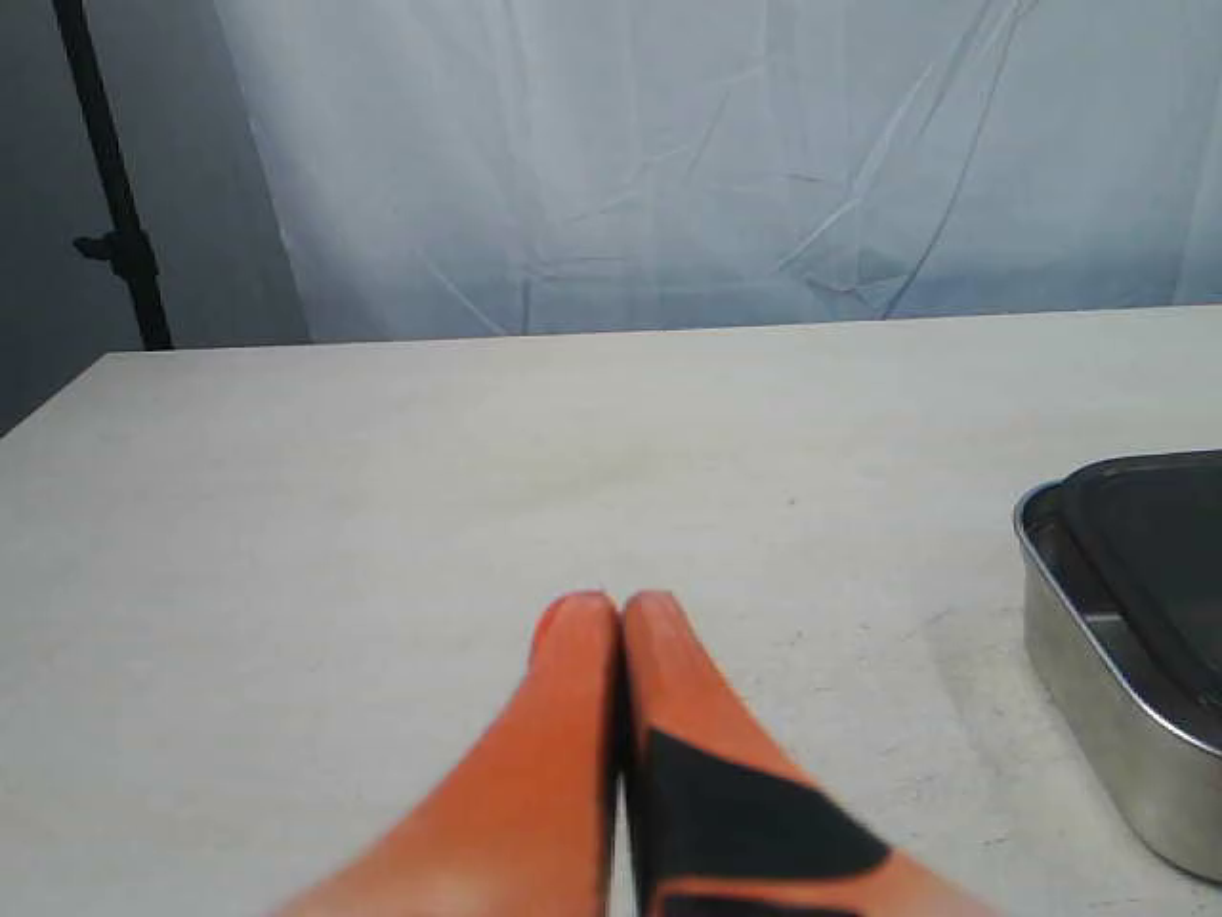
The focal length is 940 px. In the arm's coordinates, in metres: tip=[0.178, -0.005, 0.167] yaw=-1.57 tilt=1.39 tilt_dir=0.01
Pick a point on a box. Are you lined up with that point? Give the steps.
Box: at (1117, 726)
Spot straight below the gripper: below the picture
Error right in the picture ~ 0.155 m
Error up in the picture ~ 0.119 m
Picture right, in the arm's axes = (cos(yaw), sin(yaw)) = (cos(-1.57), sin(-1.57)) = (0.001, -1.000)
Picture up, in the arm's axes = (-sin(yaw), cos(yaw)) = (1.000, 0.001)
Move = error right * picture right + error up * picture up = 0.155 * (0.001, -1.000) + 0.119 * (1.000, 0.001) = (0.119, -0.155) m
Target = tip + move = (0.178, -0.005) + (0.119, -0.155) = (0.297, -0.160) m
Length of the move = sqrt(0.119**2 + (-0.155)**2) = 0.195 m
Lined up (within 0.02 m)? 0.195 >= 0.02, so no
